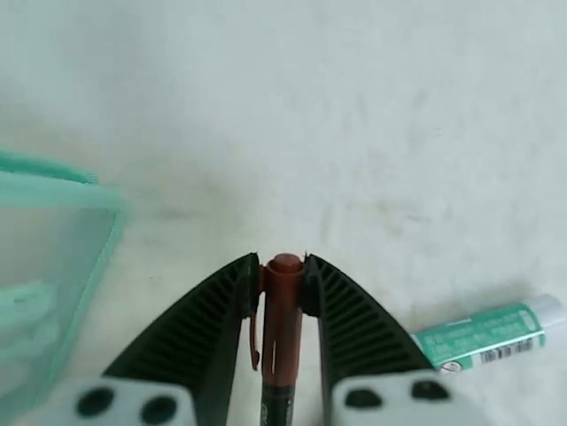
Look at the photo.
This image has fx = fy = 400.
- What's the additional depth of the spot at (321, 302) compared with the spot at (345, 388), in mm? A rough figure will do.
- ~31 millimeters
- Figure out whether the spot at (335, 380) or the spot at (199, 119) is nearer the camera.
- the spot at (335, 380)
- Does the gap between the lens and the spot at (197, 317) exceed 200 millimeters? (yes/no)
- no
